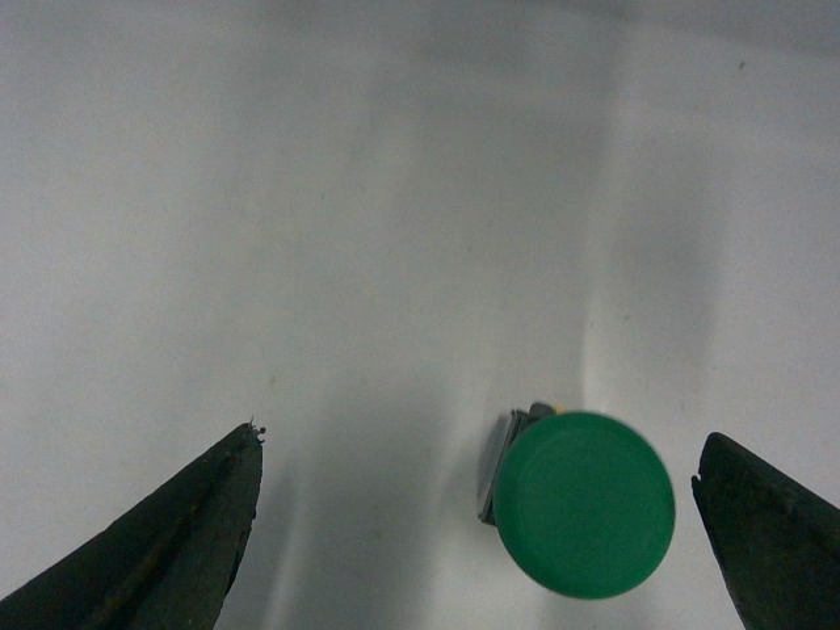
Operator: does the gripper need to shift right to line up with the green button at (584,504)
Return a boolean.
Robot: true
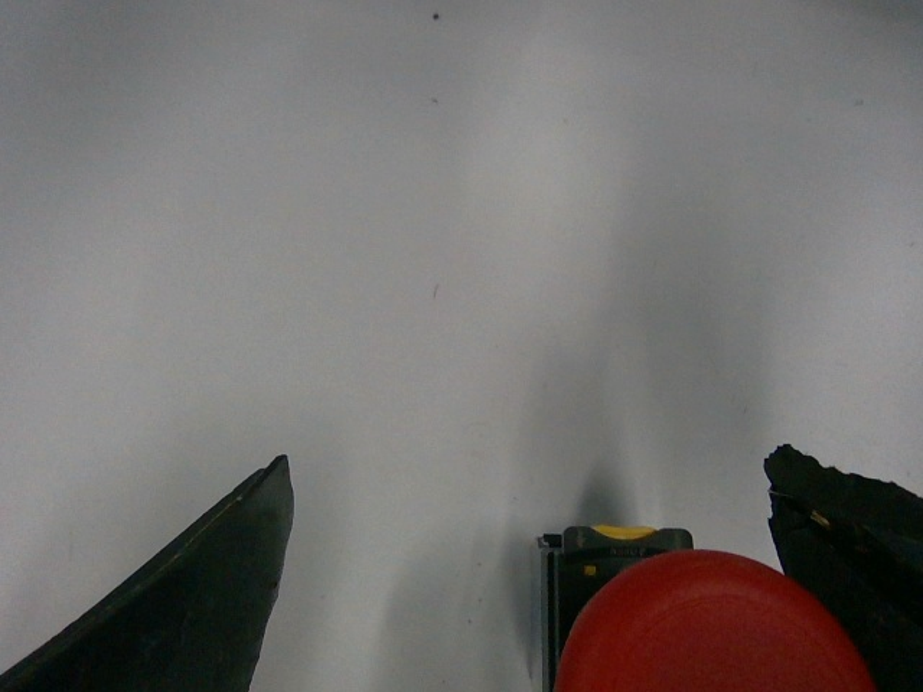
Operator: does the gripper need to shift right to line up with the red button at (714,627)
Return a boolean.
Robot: true
